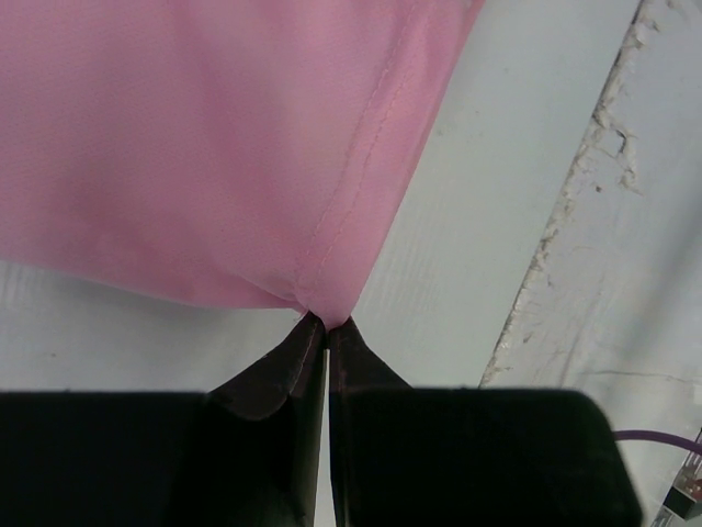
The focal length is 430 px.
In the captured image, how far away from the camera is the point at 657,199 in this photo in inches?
12.55

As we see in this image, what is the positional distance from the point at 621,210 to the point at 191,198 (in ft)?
0.955

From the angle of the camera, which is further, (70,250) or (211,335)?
(211,335)

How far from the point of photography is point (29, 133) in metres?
0.127

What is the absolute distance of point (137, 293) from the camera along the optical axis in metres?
0.161

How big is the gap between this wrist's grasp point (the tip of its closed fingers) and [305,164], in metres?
0.057

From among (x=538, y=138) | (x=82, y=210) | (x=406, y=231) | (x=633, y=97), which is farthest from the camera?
(x=633, y=97)

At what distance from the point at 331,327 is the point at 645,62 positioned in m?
0.269

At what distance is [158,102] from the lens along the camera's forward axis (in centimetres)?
13.5

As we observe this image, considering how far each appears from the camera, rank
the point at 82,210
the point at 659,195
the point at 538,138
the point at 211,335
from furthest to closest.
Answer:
the point at 659,195
the point at 538,138
the point at 211,335
the point at 82,210

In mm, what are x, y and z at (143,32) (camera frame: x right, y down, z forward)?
(-61, -71, 126)

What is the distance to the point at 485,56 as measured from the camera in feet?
0.663

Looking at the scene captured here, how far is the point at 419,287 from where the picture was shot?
0.231 meters

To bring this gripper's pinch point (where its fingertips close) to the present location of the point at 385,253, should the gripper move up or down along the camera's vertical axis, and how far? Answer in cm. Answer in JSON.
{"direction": "up", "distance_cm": 2.5}

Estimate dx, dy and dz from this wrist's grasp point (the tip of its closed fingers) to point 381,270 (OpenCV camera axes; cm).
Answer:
(2.3, -1.7, 6.5)

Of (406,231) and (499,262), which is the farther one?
(499,262)

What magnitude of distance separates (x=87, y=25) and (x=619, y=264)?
35.3cm

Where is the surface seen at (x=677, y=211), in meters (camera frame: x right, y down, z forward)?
(0.266, -0.047, 0.341)

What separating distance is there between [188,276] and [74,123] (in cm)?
6.1

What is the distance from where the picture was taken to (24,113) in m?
0.125

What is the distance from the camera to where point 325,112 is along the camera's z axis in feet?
0.513

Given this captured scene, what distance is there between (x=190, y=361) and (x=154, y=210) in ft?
0.224

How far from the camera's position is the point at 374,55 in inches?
6.15

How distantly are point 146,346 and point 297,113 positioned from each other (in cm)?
10.7

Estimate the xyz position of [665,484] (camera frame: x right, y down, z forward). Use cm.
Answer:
(43.4, 29.2, 57.9)

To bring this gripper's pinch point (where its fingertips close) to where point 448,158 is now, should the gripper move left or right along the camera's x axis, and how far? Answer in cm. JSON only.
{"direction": "right", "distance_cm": 5.5}

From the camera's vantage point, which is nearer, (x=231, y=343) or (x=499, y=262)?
(x=231, y=343)
